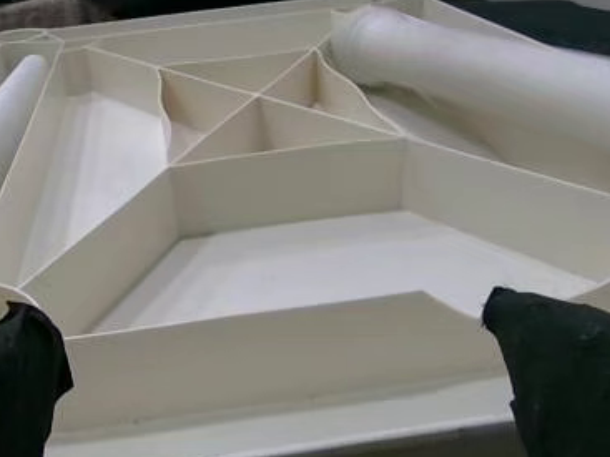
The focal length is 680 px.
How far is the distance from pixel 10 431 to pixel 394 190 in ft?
0.740

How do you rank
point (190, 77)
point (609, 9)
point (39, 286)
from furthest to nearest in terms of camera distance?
point (609, 9) > point (190, 77) > point (39, 286)

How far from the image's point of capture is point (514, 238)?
25.3 centimetres

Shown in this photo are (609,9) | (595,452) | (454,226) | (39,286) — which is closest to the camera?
(595,452)

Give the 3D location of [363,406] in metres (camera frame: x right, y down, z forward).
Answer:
(0.015, 0.046, 0.178)

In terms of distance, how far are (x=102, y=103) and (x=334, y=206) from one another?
0.689ft

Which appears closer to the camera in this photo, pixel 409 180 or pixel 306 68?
pixel 409 180

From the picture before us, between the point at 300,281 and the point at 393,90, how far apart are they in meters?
0.181

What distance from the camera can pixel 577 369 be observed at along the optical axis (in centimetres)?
8.1

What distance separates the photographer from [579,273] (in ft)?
0.774

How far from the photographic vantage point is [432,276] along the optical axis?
24.1 cm

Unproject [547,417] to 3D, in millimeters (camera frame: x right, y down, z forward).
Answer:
(30, 24, 87)

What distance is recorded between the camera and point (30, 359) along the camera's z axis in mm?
86

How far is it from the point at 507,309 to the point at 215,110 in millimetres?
281

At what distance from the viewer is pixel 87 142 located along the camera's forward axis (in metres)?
0.368

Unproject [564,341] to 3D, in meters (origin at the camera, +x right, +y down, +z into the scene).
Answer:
(0.031, 0.014, 0.085)

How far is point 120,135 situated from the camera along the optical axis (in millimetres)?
372

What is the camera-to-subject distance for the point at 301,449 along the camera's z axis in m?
0.140

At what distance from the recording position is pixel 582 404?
8.0 centimetres

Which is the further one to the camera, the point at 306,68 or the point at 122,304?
the point at 306,68

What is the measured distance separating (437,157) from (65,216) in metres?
0.157

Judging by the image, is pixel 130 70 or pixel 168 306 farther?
pixel 130 70

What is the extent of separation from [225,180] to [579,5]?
18.07 inches
